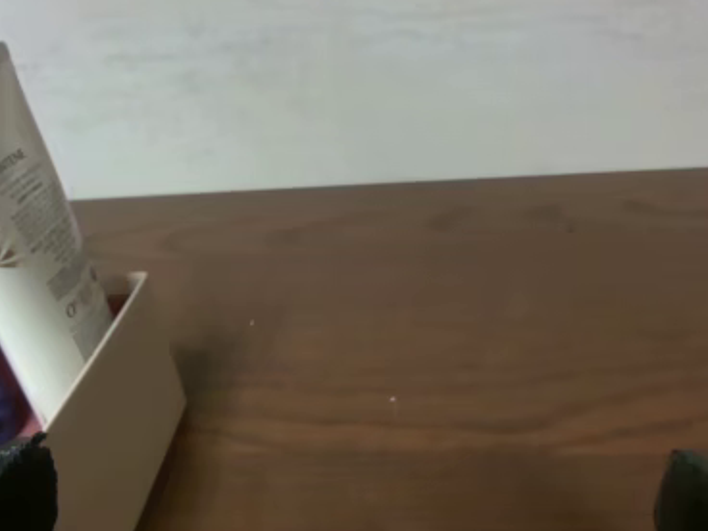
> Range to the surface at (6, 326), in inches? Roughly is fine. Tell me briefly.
The camera is separated from the surface at (6, 326) by 10 in.
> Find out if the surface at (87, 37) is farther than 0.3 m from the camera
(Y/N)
Y
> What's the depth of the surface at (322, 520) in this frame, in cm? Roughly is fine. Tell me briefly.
From the viewpoint of this photo, the surface at (322, 520) is 29 cm away.
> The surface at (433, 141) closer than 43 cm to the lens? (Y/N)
N
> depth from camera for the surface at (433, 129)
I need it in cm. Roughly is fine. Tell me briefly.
Seen from the camera, the surface at (433, 129) lies at a depth of 58 cm.
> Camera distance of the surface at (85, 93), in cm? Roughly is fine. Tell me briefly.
The range from the camera to the surface at (85, 93) is 60 cm.
